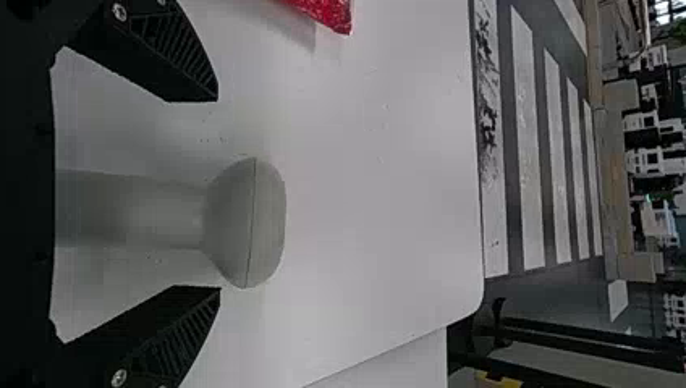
So how far away from us is the point at (646, 359) in this picture?
[1] 5 feet
[2] 9 feet
Answer:
1
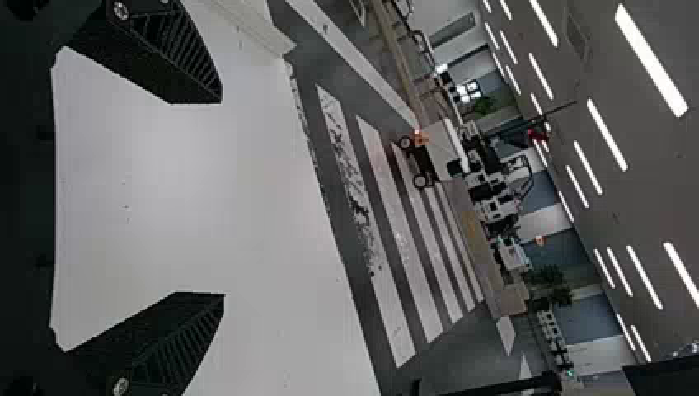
So how far away from us is the point at (539, 88) in this picture?
[1] 4 feet
[2] 29 feet
[3] 8 feet
[4] 15 feet
Answer:
2
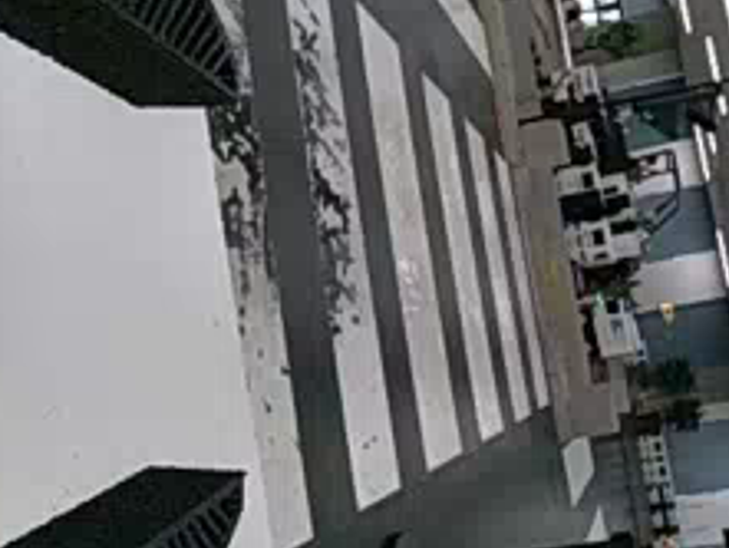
So how far away from us is the point at (413, 434) in this picture?
[1] 10 feet
[2] 19 feet
Answer:
1
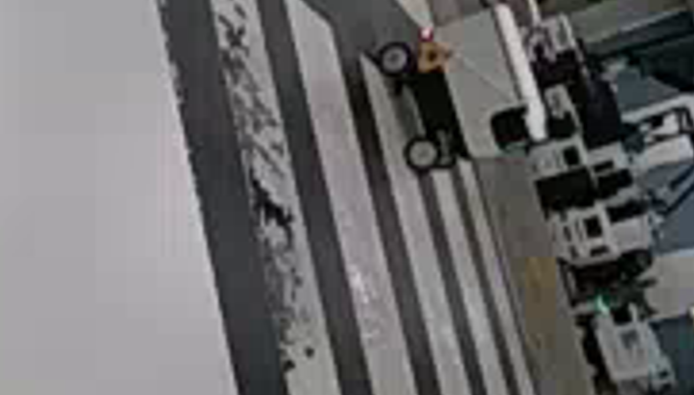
So how far away from us is the point at (247, 381) in this picture?
[1] 5 feet
[2] 3 feet
[3] 4 feet
[4] 7 feet
Answer:
4
